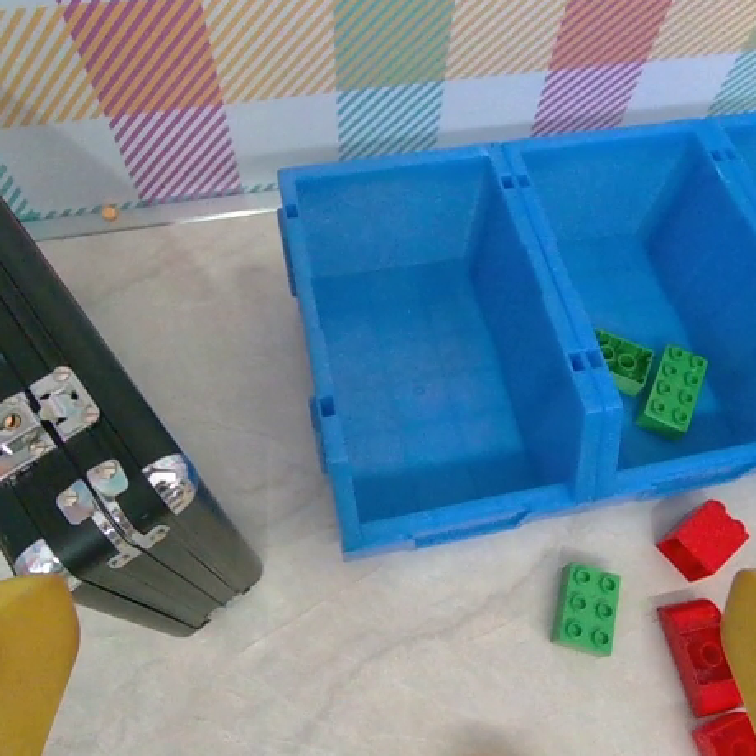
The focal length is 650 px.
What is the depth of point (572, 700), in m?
0.385
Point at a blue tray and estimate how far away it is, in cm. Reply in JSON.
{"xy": [460, 524], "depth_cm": 38.0}
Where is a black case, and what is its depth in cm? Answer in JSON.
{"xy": [25, 379], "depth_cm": 23.1}
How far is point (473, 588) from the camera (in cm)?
41.3
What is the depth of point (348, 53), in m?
0.478
